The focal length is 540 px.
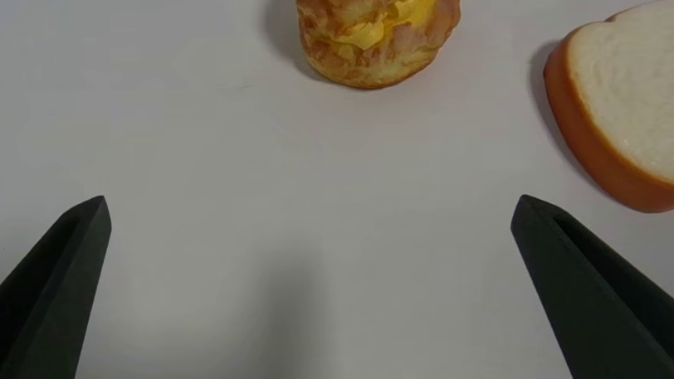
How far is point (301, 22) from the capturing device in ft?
0.850

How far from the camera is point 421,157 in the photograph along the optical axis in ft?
0.838

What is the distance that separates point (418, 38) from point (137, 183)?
0.143 meters

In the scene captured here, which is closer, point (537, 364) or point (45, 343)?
point (45, 343)

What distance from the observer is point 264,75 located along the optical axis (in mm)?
273

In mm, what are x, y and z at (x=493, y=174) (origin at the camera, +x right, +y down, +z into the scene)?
(69, -6, 253)

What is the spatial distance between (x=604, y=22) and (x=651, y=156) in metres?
0.071

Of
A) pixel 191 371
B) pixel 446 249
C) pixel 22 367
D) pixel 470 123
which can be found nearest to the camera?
pixel 22 367

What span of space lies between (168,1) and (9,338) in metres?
0.256

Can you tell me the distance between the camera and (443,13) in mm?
251

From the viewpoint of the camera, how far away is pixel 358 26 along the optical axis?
24.2 cm

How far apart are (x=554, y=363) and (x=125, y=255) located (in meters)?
0.182

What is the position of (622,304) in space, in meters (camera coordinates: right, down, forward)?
(0.045, 0.019, 0.090)

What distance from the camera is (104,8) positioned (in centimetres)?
29.1

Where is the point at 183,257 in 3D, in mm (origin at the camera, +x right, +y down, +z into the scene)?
(-67, 30, 227)

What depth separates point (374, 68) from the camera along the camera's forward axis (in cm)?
25.3

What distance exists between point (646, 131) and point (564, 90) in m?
0.037

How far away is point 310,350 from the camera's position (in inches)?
8.39

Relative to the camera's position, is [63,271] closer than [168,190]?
Yes

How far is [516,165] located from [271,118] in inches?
4.52

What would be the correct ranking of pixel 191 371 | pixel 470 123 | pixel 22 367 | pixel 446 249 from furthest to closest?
pixel 470 123 → pixel 446 249 → pixel 191 371 → pixel 22 367

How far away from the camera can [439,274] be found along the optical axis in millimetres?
230

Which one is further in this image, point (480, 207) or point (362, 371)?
point (480, 207)
